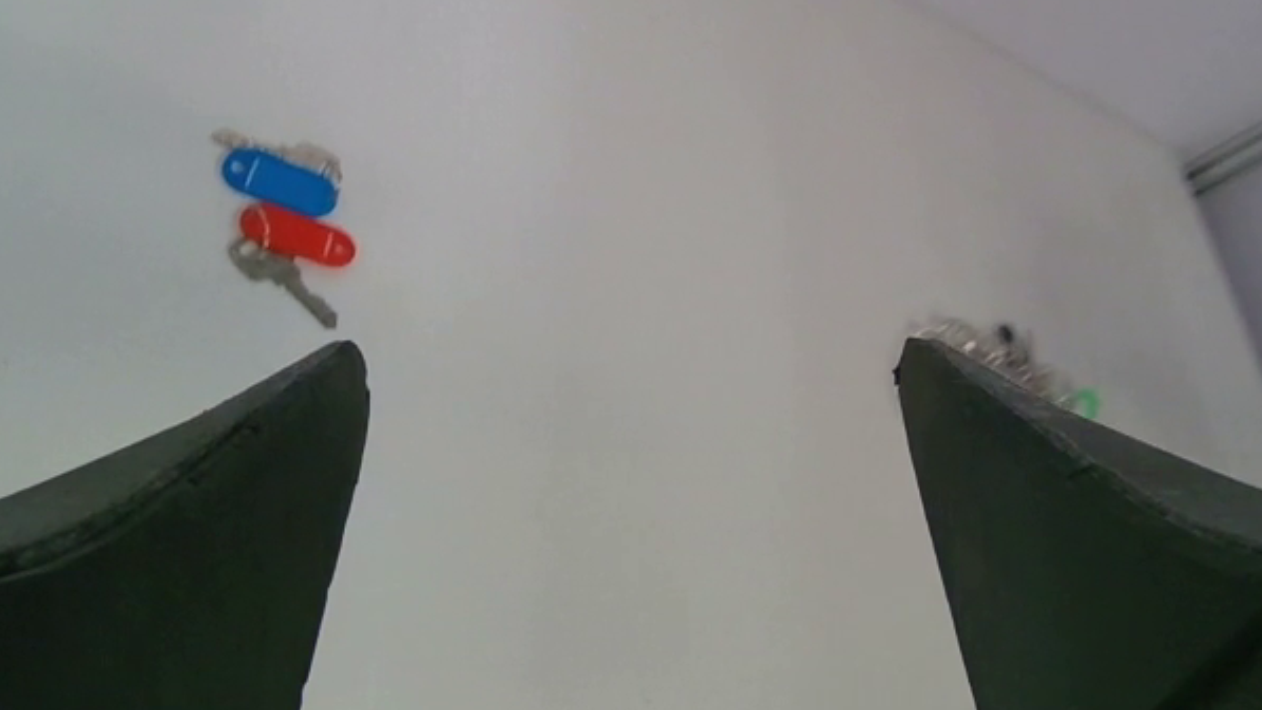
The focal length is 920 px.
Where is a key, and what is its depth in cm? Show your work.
Position in the image: (261, 265)
Endpoints: (230, 243), (328, 306)
Apparent size = sqrt((328 - 230)**2 + (306 - 243)**2) = 117 px
Physical size ~ 4.7 cm
Distance from the camera = focal length * physical size / apparent size = 920 * 4.7 / 117 = 37.0 cm
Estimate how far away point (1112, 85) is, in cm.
88.0
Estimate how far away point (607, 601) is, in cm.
38.7
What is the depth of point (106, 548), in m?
0.08
